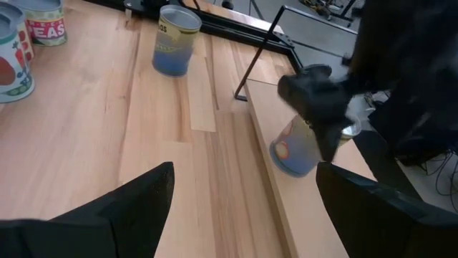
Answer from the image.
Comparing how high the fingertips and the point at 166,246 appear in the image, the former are higher.
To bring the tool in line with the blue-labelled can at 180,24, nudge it left.
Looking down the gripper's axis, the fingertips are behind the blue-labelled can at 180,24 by 12.1 in.
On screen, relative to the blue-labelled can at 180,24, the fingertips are lower.
